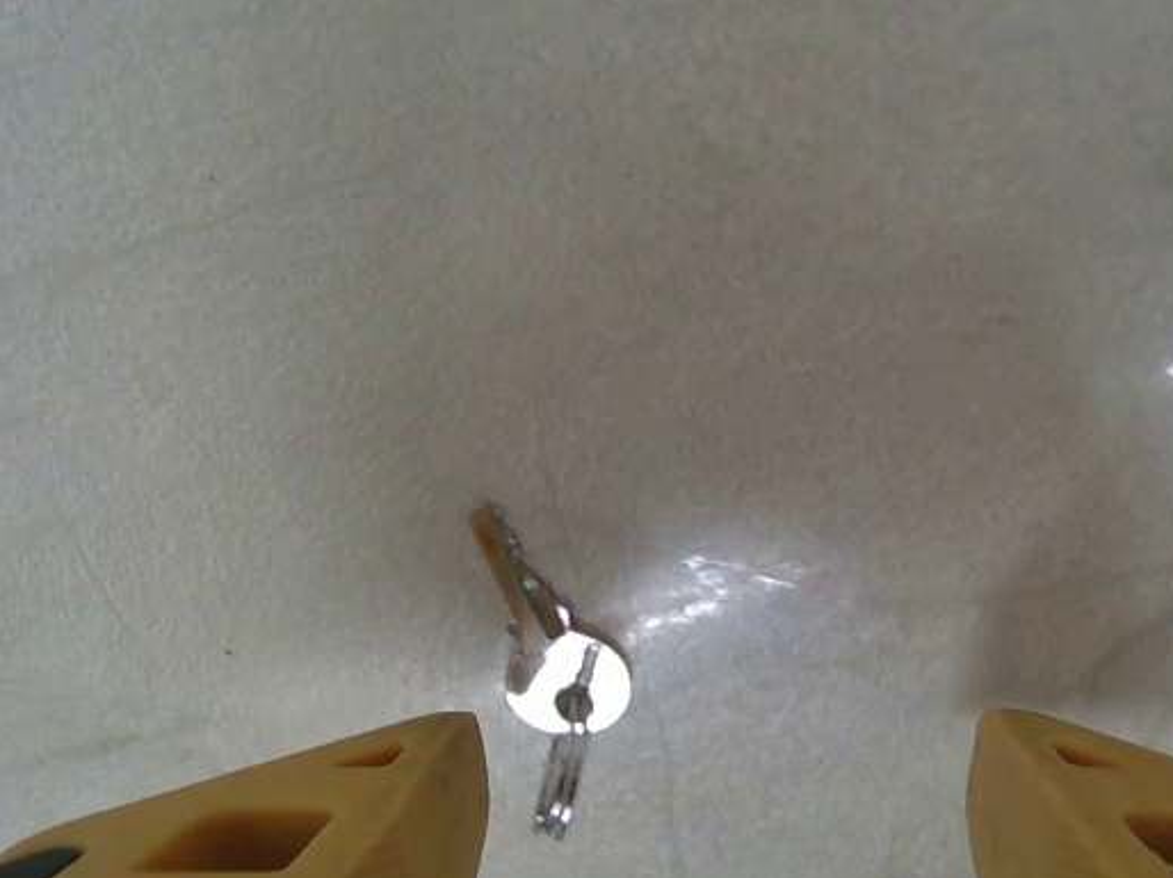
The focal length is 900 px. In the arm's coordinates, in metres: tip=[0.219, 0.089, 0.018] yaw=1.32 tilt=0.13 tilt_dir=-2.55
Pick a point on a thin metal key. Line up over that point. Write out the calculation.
Thin metal key: pixel (569, 685)
Where the gripper would land: (737, 695)
Gap right in the image ≈ -0.020 m
Gap up in the image ≈ 0.001 m
Image right, in the arm's axes = (cos(yaw), sin(yaw)) = (cos(1.32), sin(1.32)) = (0.248, 0.969)
Image up, in the arm's axes = (-sin(yaw), cos(yaw)) = (-0.969, 0.248)
Move = gap right × image right + gap up × image up = -0.020 × (0.248, 0.969) + 0.001 × (-0.969, 0.248) = (-0.006, -0.019) m
Target = tip + move = (0.219, 0.089) + (-0.006, -0.019) = (0.213, 0.070) m
Distance to move = √((-0.006)² + (-0.019)²) = 0.01992 m
Lined up to begin with (within 0.02 m)? 0.01992 < 0.02, so yes
